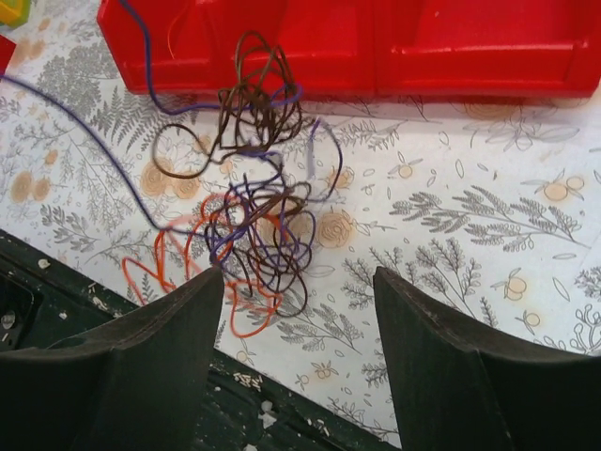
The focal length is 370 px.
- Quick one: depth of the spot at (x=297, y=70) in cm?
- About 26.2 cm
- Quick one: depth of the spot at (x=433, y=264) in cm?
- About 23.4 cm
- the depth at the red tray at (x=451, y=48) in cm?
- About 21.3 cm
- Which lies at the greater depth: the spot at (x=536, y=239) or the spot at (x=177, y=308)?
- The spot at (x=536, y=239)
- what is distance of the spot at (x=117, y=213) to the camera
Answer in cm.
- About 36.0 cm
- What is the true 3D distance from the spot at (x=536, y=239) to the spot at (x=251, y=28) in cm?
- About 25.2 cm
